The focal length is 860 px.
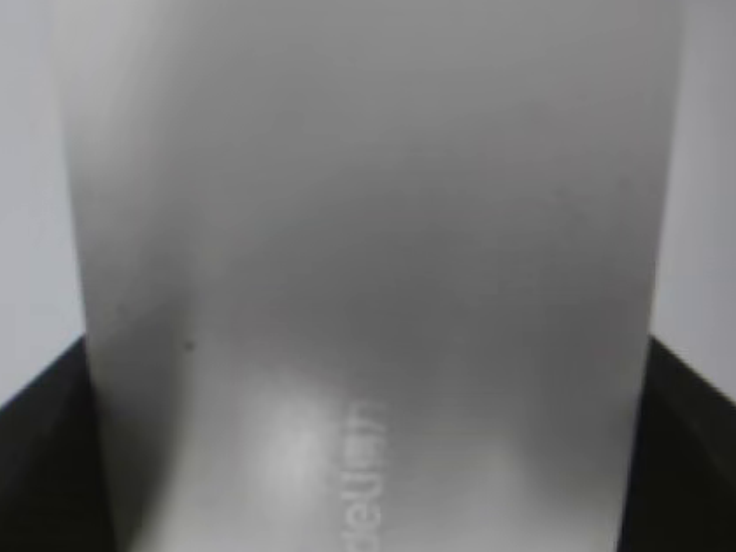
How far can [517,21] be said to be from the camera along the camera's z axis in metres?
0.082

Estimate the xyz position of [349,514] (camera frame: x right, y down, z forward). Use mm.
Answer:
(-2, 27, 103)

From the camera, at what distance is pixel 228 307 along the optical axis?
0.094 meters

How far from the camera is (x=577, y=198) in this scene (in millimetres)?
90

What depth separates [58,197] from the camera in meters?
0.205

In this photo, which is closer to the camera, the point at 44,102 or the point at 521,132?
the point at 521,132

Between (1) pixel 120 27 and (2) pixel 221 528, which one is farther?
(2) pixel 221 528

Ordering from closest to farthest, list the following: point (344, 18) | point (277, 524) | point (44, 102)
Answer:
point (344, 18), point (277, 524), point (44, 102)

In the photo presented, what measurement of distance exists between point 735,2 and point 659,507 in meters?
0.134

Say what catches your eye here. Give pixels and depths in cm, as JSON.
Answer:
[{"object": "eraser", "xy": [375, 202], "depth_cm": 9.0}]

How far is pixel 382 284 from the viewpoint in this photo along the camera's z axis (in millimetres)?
93

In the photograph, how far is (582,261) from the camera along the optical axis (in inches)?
3.66

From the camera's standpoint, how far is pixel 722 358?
0.220 metres

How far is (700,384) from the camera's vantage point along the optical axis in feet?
0.313

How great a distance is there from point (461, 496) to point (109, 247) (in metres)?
0.049

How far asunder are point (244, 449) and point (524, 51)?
0.176 ft

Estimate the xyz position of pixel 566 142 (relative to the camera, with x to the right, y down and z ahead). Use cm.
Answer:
(2.1, -1.4, 8.8)
